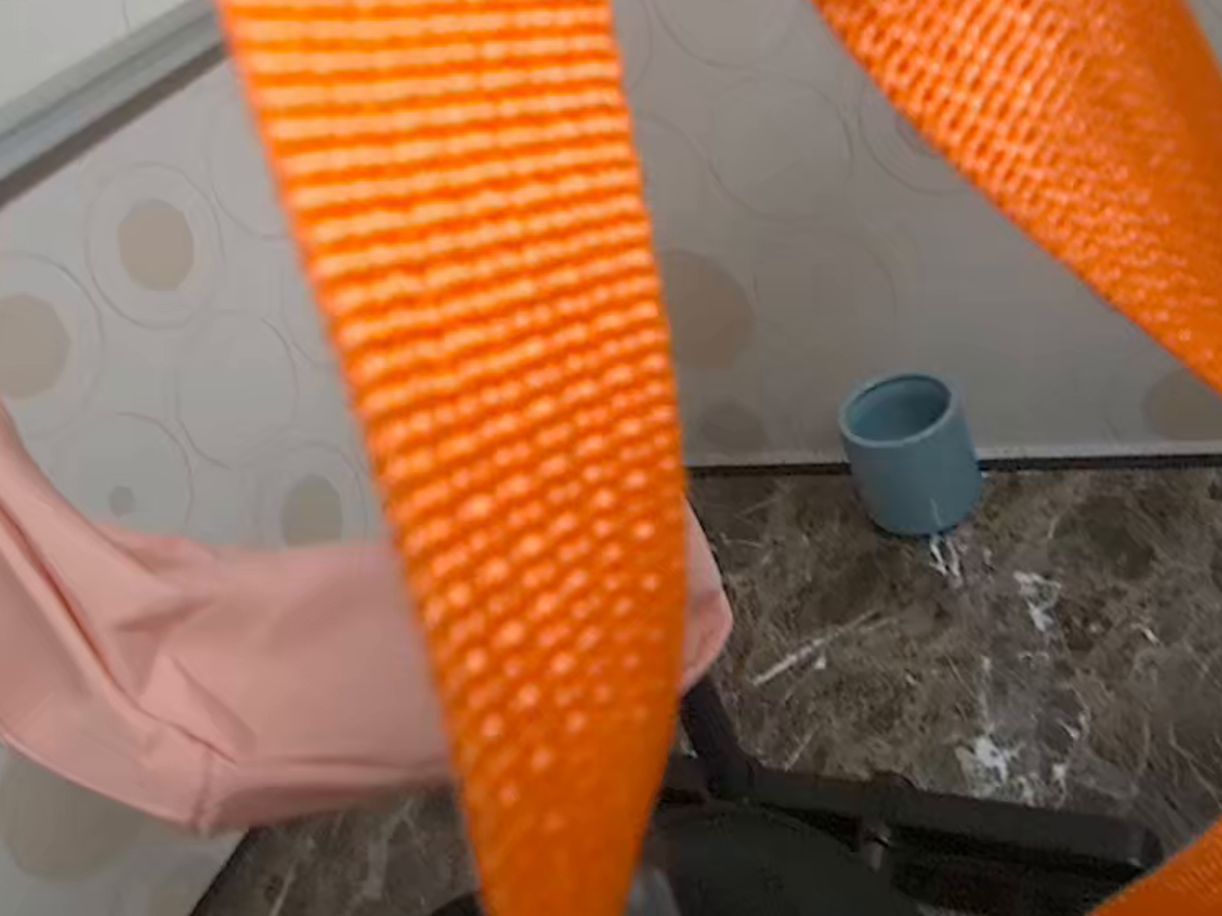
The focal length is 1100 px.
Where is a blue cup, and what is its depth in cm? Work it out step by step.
Location: (910, 450)
Edges: (852, 474), (973, 439)
Size in pixels = sqrt((973 - 852)^2 + (474 - 439)^2) = 126 px
Physical size: about 7.5 cm
Depth = focal length * physical size / size in pixels = 1100 * 7.5 / 126 = 65.5 cm
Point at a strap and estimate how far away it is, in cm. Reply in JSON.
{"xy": [440, 169], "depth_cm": 6.5}
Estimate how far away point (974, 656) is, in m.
0.60
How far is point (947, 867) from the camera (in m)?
0.49
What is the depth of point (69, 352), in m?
0.68
